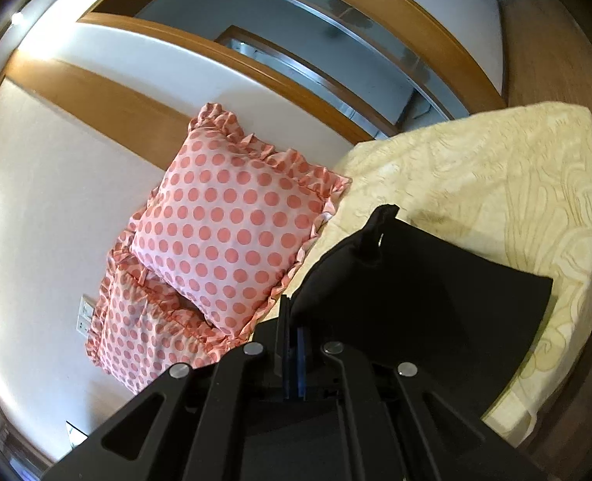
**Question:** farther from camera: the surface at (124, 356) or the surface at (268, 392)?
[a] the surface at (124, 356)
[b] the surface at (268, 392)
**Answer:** a

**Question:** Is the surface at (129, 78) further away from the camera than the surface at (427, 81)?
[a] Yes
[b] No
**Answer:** b

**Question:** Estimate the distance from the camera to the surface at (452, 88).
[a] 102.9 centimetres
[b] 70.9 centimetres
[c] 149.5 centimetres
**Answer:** a

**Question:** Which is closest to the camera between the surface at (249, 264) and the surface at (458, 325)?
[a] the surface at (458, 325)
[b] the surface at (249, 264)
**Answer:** a

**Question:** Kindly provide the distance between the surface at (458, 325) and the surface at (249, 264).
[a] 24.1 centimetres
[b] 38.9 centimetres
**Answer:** b

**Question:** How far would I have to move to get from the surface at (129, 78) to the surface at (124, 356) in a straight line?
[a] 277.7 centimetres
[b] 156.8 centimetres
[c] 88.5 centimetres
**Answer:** c

